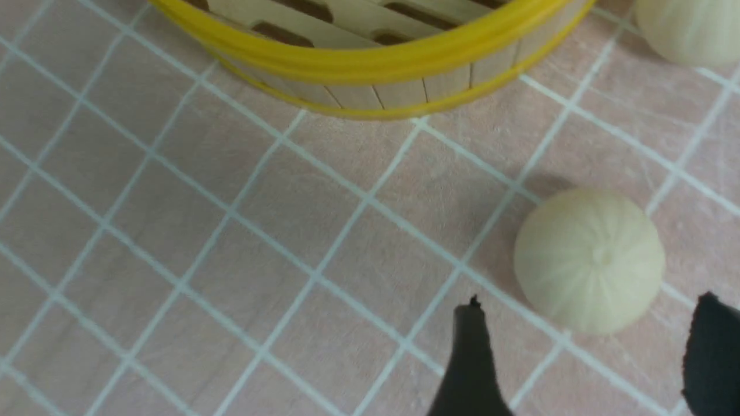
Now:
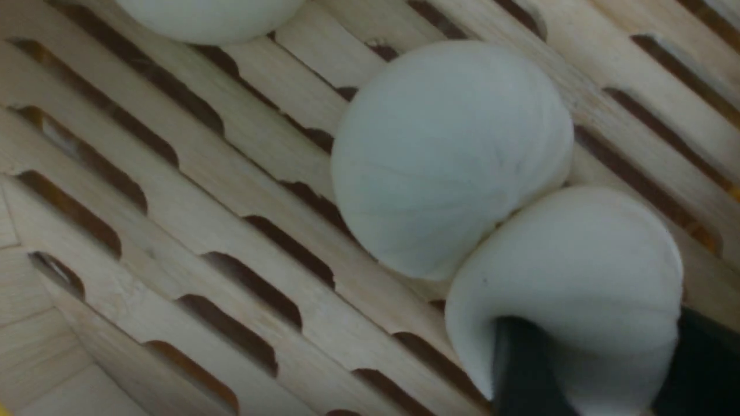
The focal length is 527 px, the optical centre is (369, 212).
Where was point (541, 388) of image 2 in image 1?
on the gripper
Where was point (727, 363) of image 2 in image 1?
on the gripper
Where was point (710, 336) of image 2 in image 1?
on the gripper
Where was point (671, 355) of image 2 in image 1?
on the gripper
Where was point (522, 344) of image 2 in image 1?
on the gripper
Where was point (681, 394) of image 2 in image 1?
on the gripper
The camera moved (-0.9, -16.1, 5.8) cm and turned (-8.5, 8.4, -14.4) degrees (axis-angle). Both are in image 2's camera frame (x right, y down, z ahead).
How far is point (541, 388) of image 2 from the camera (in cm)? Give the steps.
Match in image 1: it moves with the camera, so can't triangulate
Depth ≈ 8.2 cm
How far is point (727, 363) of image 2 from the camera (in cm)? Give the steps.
Match in image 1: it moves with the camera, so can't triangulate
Depth ≈ 9.3 cm
